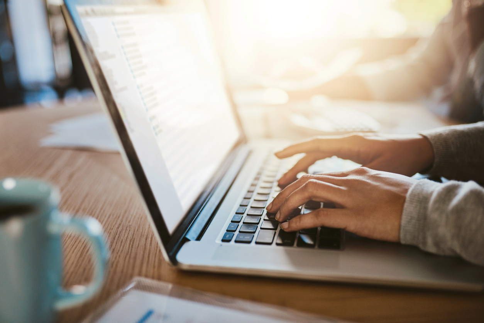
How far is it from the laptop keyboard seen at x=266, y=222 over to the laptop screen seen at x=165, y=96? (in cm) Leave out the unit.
15.7
